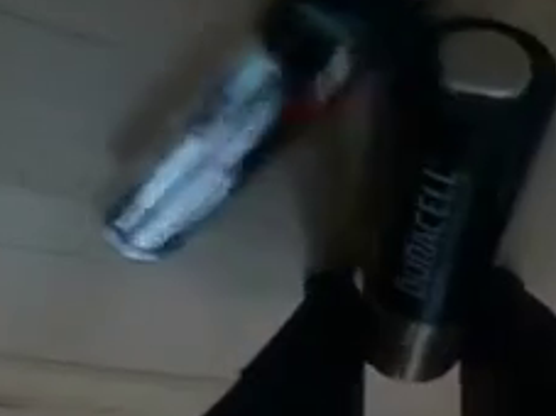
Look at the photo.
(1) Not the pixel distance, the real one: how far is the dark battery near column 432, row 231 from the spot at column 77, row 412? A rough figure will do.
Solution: Roughly 8 centimeters
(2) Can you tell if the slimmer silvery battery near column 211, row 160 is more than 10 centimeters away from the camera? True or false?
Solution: False
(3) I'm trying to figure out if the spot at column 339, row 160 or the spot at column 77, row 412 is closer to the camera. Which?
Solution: The spot at column 339, row 160
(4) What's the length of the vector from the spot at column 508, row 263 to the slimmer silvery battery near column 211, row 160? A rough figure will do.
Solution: Roughly 5 centimeters
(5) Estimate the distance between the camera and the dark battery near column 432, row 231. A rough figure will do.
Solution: Roughly 8 centimeters
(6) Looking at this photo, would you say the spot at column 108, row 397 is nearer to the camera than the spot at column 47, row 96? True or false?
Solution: False
